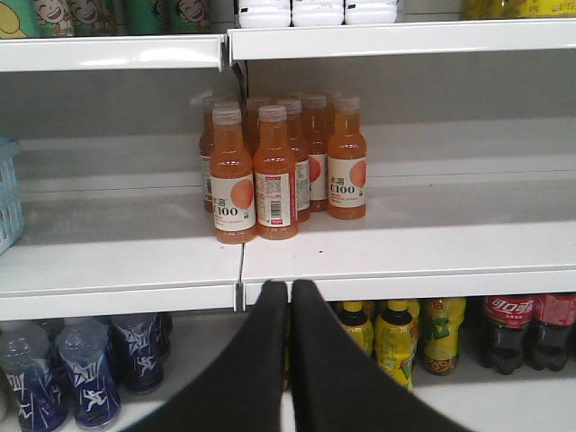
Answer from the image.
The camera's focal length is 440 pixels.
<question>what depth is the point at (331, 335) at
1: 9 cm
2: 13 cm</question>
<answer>1</answer>
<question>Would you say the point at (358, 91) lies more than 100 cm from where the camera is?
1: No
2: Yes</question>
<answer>1</answer>
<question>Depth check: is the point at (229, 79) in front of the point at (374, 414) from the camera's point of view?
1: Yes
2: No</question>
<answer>2</answer>
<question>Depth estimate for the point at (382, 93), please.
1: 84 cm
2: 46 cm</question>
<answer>1</answer>
